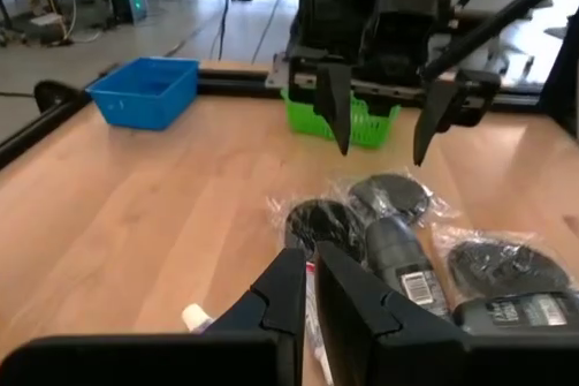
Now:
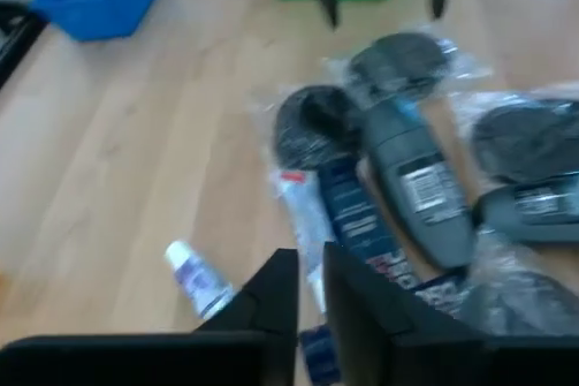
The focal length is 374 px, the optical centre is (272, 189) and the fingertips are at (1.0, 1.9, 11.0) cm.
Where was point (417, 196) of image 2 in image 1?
[412, 293]
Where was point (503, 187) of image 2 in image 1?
[477, 298]
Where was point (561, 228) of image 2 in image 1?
[523, 333]
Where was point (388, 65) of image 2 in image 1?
[382, 194]
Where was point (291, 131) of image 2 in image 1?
[301, 230]
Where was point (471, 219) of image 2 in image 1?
[453, 320]
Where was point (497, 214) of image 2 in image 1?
[474, 318]
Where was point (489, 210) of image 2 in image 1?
[468, 314]
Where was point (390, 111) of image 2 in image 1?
[389, 225]
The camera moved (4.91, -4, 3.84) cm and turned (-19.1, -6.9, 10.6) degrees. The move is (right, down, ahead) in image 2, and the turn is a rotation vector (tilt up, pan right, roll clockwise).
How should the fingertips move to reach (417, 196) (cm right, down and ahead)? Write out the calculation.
Match in image 1: (412, 293)
Lens distortion: small
Corrected for the turn = (412, 293) rotated by (19.1, 6.9, -10.6) degrees = (468, 136)
Shift in y = 136 - 196 = -60 px
Pixels from centre = 136 - 189 = -53 px
Depth = (focal length · move down - pixels from centre · move ahead) / shift = (374 · (-4) - (-53) · 3.84) / (-60) = (-1496 - (-203.52)) / (-60) = -1292.48 / (-60) = 21.5 cm
Right of the camera = (x - centre x) · depth / focal length = (417 - 272) · 21.5 / 374 = 8.3 cm
Down from the camera = (y - centre y) · depth / focal length = (196 - 189) · 21.5 / 374 = 0.4 cm
Offset = (right, down, depth) - fingertips = (8.3, 0.4, 21.5) - (1.0, 1.9, 11.0) = (7.3, -1.5, 10.5) cm
Between the fingers? no
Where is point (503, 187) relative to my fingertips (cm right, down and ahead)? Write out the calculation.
Match in image 1: (477, 298)
Lens distortion: small
Corrected for the turn = (477, 298) rotated by (19.1, 6.9, -10.6) degrees = (540, 129)
Shift in y = 129 - 187 = -58 px
Pixels from centre = 129 - 189 = -60 px
Depth = (focal length · move down - pixels from centre · move ahead) / shift = (374 · (-4) - (-60) · 3.84) / (-58) = (-1496 - (-230.4)) / (-58) = -1265.6 / (-58) = 21.8 cm
Right of the camera ≈ 13.6 cm
Down from the camera ≈ -0.2 cm
Offset = (right, down, depth) - fingertips = (13.6, -0.2, 21.8) - (1.0, 1.9, 11.0) = (12.6, -2.1, 10.8) cm
Between the fingers? no
